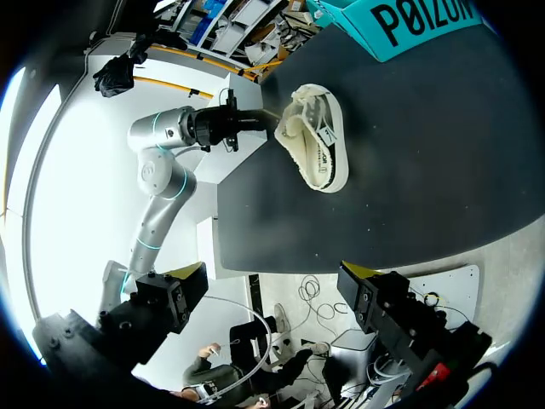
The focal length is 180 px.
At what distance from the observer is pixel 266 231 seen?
1.608 feet

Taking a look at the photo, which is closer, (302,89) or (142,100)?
(302,89)

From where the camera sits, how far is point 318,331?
110.1cm

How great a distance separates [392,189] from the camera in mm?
244

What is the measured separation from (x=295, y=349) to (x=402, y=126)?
178.2 centimetres

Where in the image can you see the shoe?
[319,146]

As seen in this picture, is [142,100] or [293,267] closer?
[293,267]

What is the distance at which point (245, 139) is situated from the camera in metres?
0.505

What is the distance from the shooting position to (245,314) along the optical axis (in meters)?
1.572

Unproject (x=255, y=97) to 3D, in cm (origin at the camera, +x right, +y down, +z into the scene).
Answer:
(-6.6, -37.3, 55.8)

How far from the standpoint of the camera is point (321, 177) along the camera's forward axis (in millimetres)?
320

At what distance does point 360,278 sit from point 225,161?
0.603 meters

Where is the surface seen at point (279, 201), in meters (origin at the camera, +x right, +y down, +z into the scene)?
(0.015, -0.003, 0.457)

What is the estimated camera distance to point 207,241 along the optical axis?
1238mm

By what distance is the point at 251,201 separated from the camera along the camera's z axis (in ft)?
1.830

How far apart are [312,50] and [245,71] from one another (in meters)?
1.781

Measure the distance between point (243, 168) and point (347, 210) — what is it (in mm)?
414

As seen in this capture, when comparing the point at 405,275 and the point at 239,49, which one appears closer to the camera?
the point at 405,275
